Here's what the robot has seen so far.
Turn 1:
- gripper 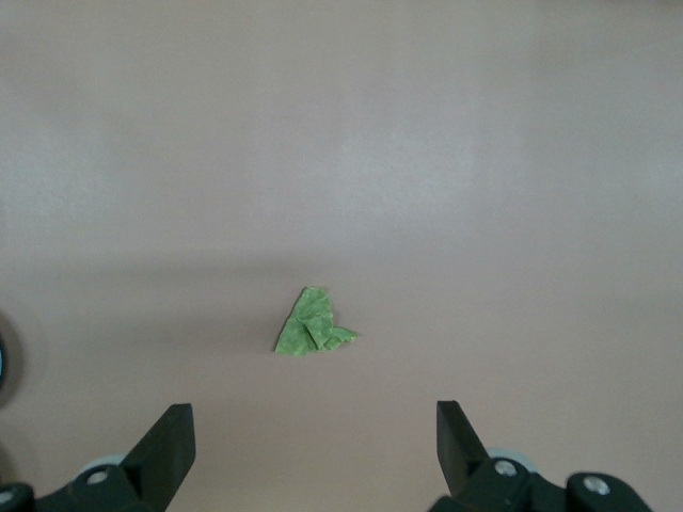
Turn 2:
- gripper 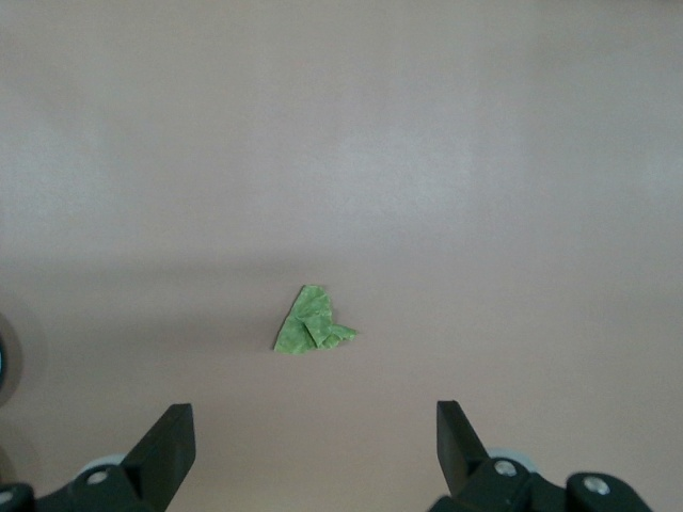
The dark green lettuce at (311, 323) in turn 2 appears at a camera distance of 61.6 cm.
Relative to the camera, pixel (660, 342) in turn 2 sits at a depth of 65.5 cm.
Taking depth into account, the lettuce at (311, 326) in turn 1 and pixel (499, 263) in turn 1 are 29.8 cm apart.
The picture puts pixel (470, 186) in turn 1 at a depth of 61.4 cm.
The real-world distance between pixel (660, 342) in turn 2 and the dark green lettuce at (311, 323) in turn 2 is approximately 55.6 cm.
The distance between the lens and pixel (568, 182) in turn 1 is 62.0 cm.
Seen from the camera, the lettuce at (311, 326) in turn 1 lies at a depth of 61.5 cm.
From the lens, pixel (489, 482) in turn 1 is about 9.9 cm away.
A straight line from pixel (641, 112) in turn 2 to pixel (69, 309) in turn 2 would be 90.4 cm long.
